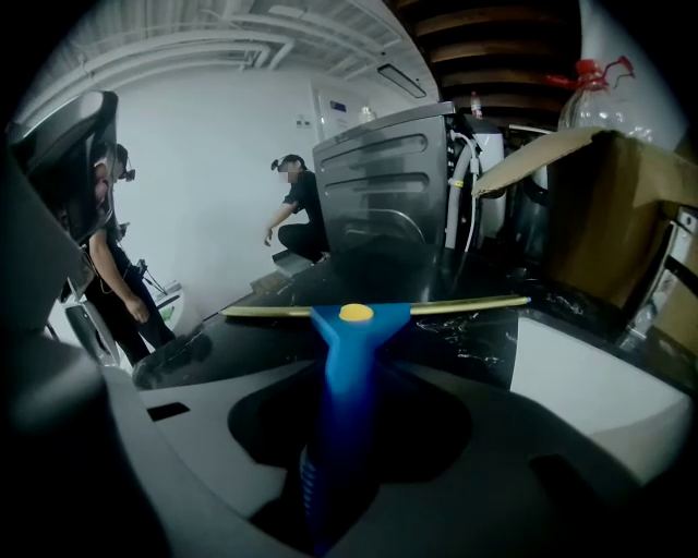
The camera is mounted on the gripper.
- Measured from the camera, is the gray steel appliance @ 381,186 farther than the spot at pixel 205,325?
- No.
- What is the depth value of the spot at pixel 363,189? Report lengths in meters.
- 0.488 m.
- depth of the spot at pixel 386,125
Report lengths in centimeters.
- 33.3 cm.
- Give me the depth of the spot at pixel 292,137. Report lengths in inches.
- 57.3 in.
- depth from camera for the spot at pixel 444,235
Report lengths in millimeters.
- 391 mm.
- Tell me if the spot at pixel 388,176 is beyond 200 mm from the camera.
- Yes.
